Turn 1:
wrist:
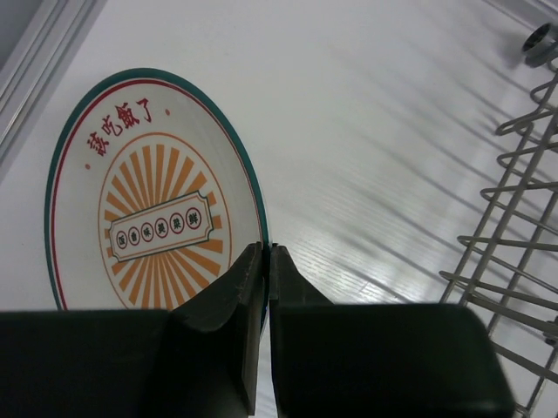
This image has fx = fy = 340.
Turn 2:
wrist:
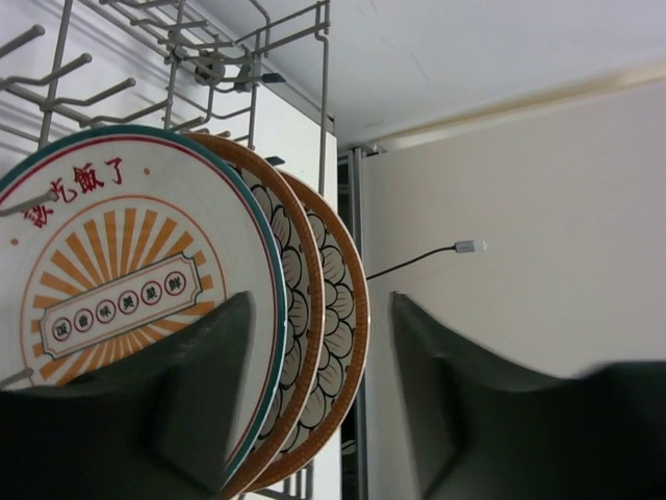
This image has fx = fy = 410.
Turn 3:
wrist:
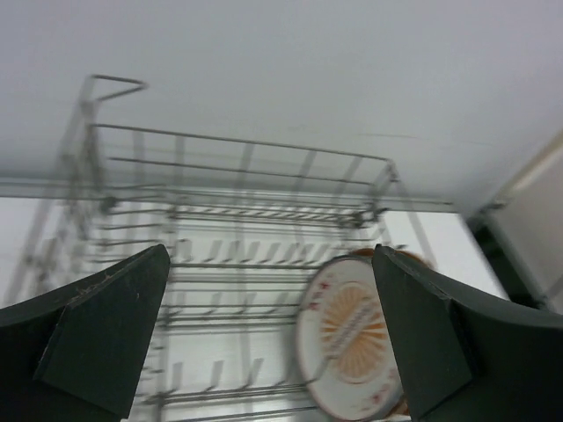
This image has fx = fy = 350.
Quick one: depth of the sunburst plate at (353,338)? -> 453 mm or so.
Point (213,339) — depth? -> Close to 505 mm.
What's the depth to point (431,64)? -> Approximately 593 mm.
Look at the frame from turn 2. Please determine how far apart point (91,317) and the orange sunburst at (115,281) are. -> That's roughly 22 mm.
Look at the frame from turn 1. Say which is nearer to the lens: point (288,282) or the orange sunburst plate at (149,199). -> Point (288,282) is nearer.
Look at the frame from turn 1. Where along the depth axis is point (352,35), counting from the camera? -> I'd estimate 288 mm.
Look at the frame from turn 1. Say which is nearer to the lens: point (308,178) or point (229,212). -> Point (229,212) sits closer.
